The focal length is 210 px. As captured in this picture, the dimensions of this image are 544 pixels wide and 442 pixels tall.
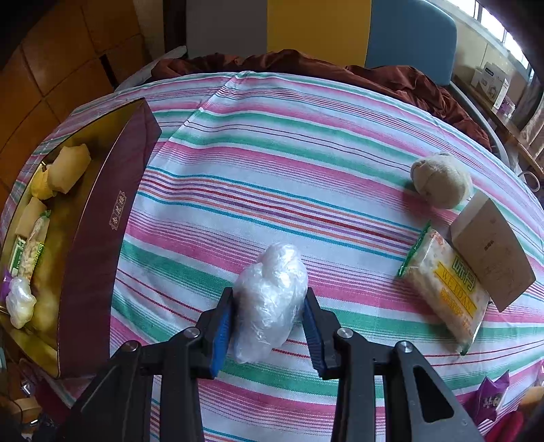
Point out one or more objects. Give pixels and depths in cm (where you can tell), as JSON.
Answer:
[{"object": "round beige toy", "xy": [440, 183], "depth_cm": 13.3}, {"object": "striped cloth", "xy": [272, 163], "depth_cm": 17.7}, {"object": "cracker pack", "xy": [445, 286]}, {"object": "brown carton", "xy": [492, 258]}, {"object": "purple wrapper", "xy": [489, 397]}, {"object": "tin", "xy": [102, 238], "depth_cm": 12.2}]

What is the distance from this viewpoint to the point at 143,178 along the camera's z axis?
0.585 ft

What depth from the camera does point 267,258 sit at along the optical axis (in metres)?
0.109

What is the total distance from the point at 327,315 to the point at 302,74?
0.363 m

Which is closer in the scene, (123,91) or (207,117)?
(207,117)

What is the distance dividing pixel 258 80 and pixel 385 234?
29.0 cm

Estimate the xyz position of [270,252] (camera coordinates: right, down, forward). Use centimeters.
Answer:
(0.2, 0.8, 11.1)

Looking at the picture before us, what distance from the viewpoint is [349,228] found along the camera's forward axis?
14.8cm

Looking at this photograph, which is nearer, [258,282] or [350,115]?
[258,282]

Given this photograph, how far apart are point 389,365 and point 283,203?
0.424 feet

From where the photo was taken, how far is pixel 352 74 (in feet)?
0.852

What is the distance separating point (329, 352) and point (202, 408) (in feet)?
0.315

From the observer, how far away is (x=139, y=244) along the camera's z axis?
150 mm

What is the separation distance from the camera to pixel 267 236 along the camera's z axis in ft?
0.480

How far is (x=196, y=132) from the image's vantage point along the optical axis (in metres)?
0.209

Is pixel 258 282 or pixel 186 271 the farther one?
pixel 186 271

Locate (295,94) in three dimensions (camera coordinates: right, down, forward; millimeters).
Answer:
(37, -193, 232)

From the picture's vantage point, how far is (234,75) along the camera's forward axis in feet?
0.890
